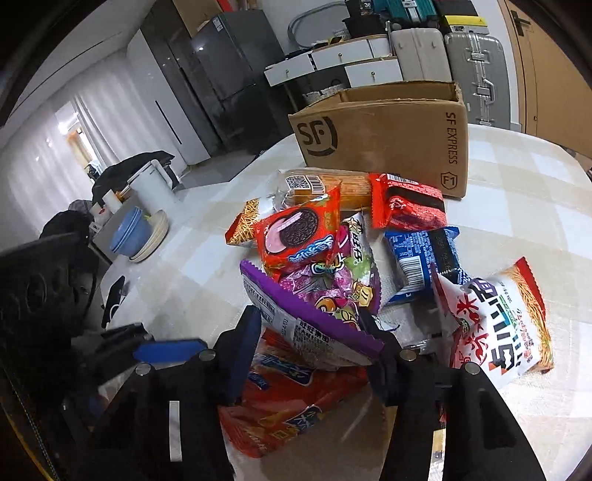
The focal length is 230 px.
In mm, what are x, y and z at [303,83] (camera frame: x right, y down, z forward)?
(-19, -1437, 1476)

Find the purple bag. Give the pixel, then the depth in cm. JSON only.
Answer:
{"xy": [311, 326], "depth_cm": 8.4}

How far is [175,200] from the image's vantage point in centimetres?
88.9

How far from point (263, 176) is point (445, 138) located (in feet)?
1.032

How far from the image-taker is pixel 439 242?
5.31 inches

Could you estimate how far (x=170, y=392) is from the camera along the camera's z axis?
0.192 feet

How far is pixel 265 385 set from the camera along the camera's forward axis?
0.351 ft

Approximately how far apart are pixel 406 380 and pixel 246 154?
2630 mm

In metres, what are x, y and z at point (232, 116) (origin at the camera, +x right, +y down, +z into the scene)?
(-0.740, -1.421, 1.895)

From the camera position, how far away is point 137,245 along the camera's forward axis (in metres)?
0.588

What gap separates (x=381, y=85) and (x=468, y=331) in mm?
347

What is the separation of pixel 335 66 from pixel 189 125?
2.156 metres

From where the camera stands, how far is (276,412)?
3.87 inches

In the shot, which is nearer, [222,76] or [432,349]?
[432,349]

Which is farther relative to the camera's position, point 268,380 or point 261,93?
point 261,93

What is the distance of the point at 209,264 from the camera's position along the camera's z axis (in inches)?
10.10

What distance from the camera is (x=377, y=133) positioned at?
186 millimetres

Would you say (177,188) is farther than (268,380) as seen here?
Yes
